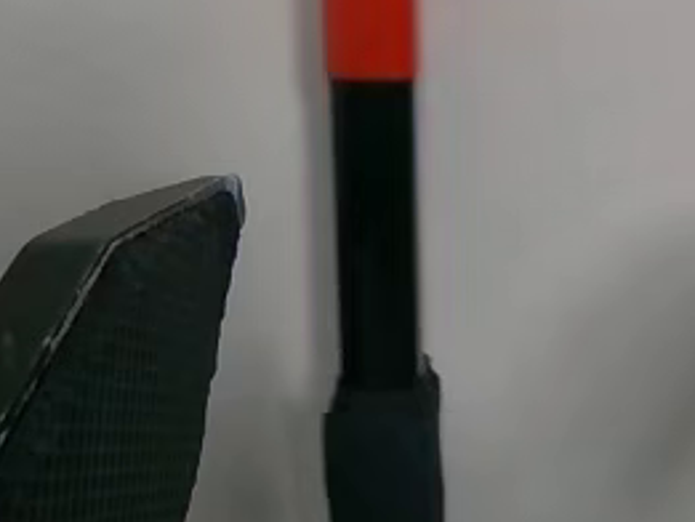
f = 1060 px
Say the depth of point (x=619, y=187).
11.6 centimeters
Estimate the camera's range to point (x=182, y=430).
9.2 centimeters
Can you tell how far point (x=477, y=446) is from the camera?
13.1 centimeters
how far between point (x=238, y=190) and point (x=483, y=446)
4.4 centimeters
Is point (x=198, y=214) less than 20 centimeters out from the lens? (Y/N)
Y
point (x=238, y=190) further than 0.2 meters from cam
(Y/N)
N
